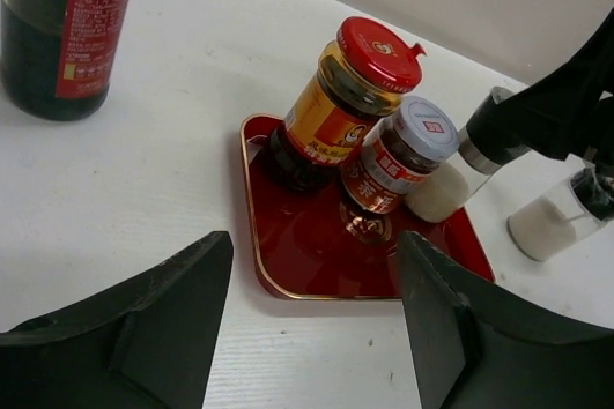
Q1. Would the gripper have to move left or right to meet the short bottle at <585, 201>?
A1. right

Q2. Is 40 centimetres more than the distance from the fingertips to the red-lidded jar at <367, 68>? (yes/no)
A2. Yes.

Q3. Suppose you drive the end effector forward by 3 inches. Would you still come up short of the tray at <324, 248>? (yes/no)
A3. Yes.

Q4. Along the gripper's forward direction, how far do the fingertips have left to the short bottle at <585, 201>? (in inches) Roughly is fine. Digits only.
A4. 8

